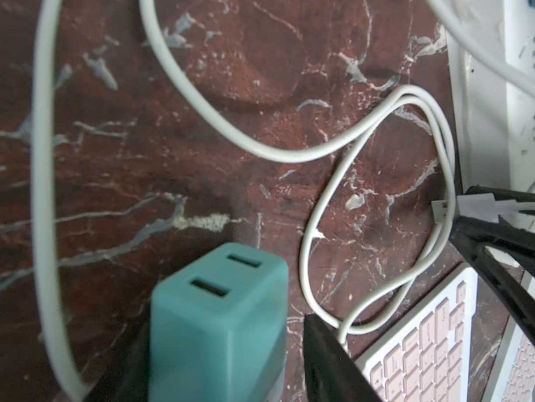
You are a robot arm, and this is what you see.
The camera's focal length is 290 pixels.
Of two statements, 'the pink keyboard seen at 415,365 is left of the centre' and 'the pink keyboard seen at 415,365 is right of the centre', which is false, the second or the first? Answer in JSON. Answer: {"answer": "the first"}
Between the pink keyboard seen at 415,365 and the image centre, which has the smaller pixel x-coordinate, the object or the centre? Answer in JSON. Answer: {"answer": "the centre"}
